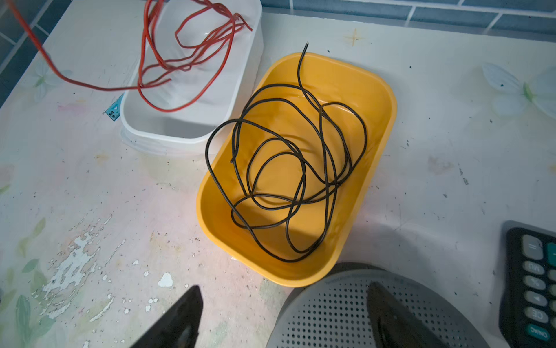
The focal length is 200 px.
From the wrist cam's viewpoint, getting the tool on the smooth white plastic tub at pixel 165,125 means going up.
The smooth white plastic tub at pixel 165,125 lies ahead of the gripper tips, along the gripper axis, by 277 mm.
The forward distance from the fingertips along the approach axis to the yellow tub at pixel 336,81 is 231 mm.
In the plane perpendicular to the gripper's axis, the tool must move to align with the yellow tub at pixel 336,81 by 77 mm to the right and 82 mm up.
